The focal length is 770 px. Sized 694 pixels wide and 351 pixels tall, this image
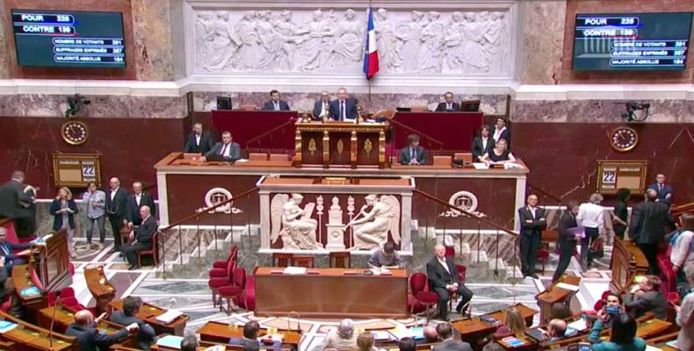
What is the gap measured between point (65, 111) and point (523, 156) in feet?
30.3

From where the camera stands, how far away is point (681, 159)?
1501cm

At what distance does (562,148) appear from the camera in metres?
15.3

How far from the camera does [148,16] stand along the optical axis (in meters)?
15.2

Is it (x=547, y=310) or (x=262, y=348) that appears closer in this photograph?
(x=262, y=348)

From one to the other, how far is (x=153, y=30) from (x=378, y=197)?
6.11 metres

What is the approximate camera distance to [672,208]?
13977mm

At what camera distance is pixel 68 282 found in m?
12.8

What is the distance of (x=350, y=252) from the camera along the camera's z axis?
1246 cm

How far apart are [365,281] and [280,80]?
22.6 feet

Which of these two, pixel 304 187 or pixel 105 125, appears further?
pixel 105 125

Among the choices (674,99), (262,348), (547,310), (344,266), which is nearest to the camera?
(262,348)

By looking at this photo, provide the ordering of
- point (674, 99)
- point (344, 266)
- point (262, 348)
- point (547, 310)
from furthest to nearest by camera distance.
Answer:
point (674, 99), point (344, 266), point (547, 310), point (262, 348)

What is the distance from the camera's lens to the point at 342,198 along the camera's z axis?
12633 millimetres

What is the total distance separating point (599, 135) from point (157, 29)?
29.6ft

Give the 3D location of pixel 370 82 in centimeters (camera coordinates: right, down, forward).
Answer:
(51, -202, 1667)

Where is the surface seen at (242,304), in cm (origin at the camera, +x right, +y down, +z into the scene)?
(-158, 194, 1153)

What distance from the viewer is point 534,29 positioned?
1498 cm

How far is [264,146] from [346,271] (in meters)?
5.12

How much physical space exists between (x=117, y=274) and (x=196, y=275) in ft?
4.78

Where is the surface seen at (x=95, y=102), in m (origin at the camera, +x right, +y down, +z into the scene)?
(-5.08, -1.48, 15.46)

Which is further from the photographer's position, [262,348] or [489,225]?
[489,225]

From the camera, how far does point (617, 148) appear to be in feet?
49.5
